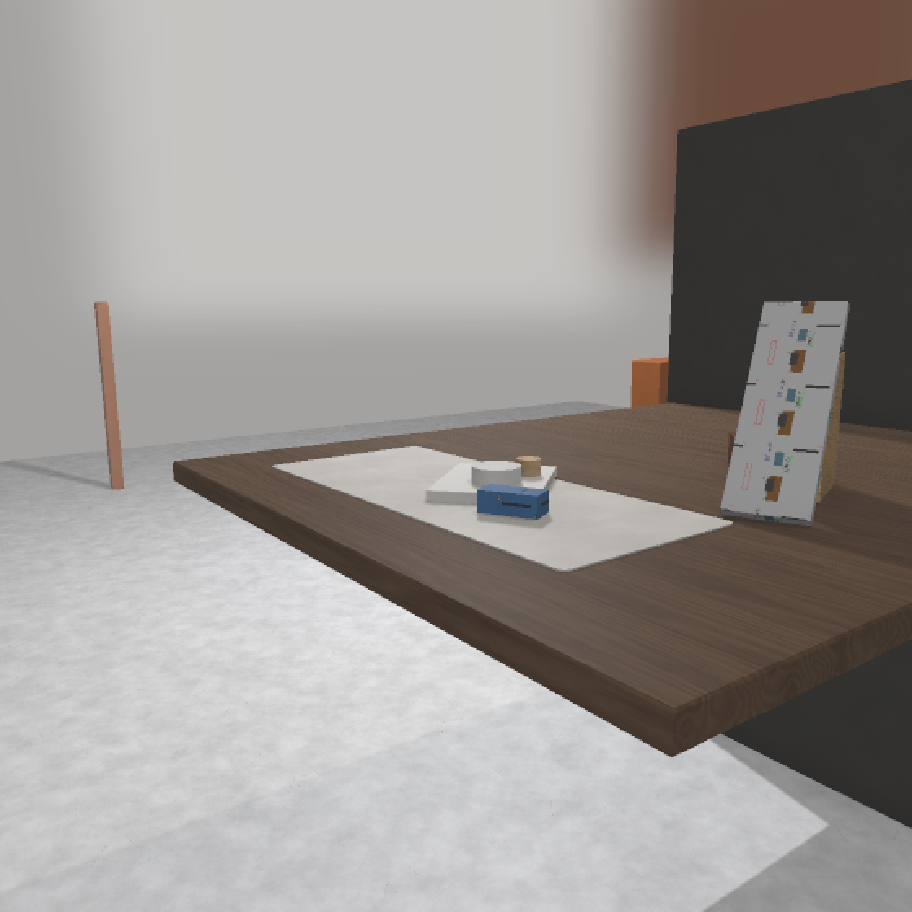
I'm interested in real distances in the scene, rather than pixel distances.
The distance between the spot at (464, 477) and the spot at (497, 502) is 12.4 cm.
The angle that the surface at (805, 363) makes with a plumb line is 34°.
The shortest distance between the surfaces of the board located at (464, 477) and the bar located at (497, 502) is 0.7 cm.
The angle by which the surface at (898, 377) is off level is 90°.
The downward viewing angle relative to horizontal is 11°.
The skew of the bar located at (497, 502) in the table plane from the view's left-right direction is 27°.
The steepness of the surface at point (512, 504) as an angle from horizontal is 90°.
